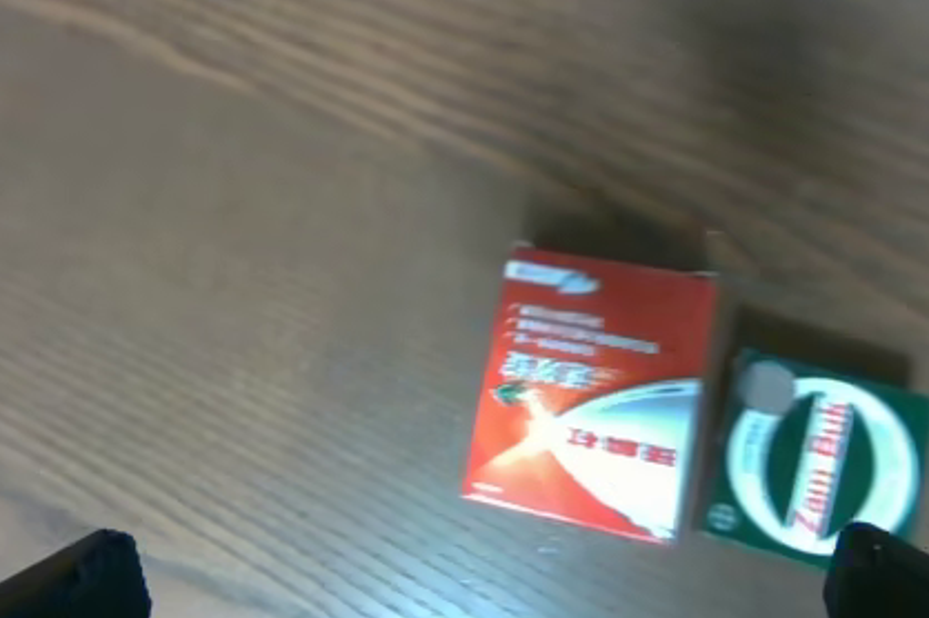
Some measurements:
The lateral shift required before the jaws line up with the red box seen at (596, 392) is 1.7 inches to the right.
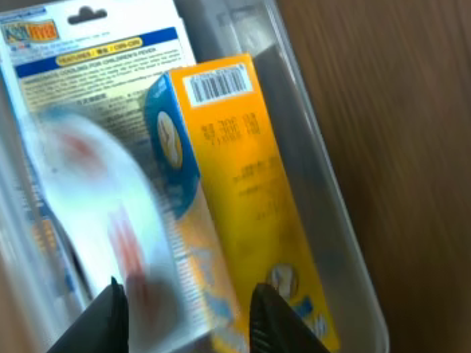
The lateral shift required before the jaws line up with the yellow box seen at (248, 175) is 1.0 inches to the right.
